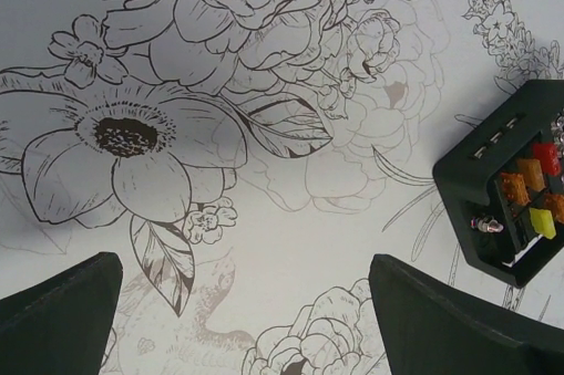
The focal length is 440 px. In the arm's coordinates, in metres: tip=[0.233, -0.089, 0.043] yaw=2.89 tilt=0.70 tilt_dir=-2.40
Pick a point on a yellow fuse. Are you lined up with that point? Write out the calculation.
Yellow fuse: at (541, 218)
Where the gripper would land if it went straight down: (192, 225)
Error right in the image ≈ 0.191 m
Error up in the image ≈ -0.015 m
Image right, in the arm's axes = (cos(yaw), sin(yaw)) = (cos(2.89), sin(2.89)) = (-0.969, 0.249)
Image up, in the arm's axes = (-sin(yaw), cos(yaw)) = (-0.249, -0.969)
Move = error right · image right + error up · image up = 0.191 · (-0.969, 0.249) + (-0.015) · (-0.249, -0.969) = (-0.181, 0.062) m
Target = tip + move = (0.233, -0.089) + (-0.181, 0.062) = (0.052, -0.027) m
Distance to move = √((-0.181)² + 0.062²) = 0.191 m
Lined up (within 0.02 m)? 0.191 ≥ 0.02, so no
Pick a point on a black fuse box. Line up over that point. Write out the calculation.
Black fuse box: at (519, 197)
Where the gripper would land if it went straight down: (192, 225)
Error right in the image ≈ 0.165 m
Error up in the image ≈ 0.001 m
Image right, in the arm's axes = (cos(yaw), sin(yaw)) = (cos(2.89), sin(2.89)) = (-0.969, 0.249)
Image up, in the arm's axes = (-sin(yaw), cos(yaw)) = (-0.249, -0.969)
Move = error right · image right + error up · image up = 0.165 · (-0.969, 0.249) + 0.001 · (-0.249, -0.969) = (-0.160, 0.040) m
Target = tip + move = (0.233, -0.089) + (-0.160, 0.040) = (0.073, -0.049) m
Distance to move = √((-0.160)² + 0.040²) = 0.165 m
Already lined up (within 0.02 m)? 0.165 ≥ 0.02, so no
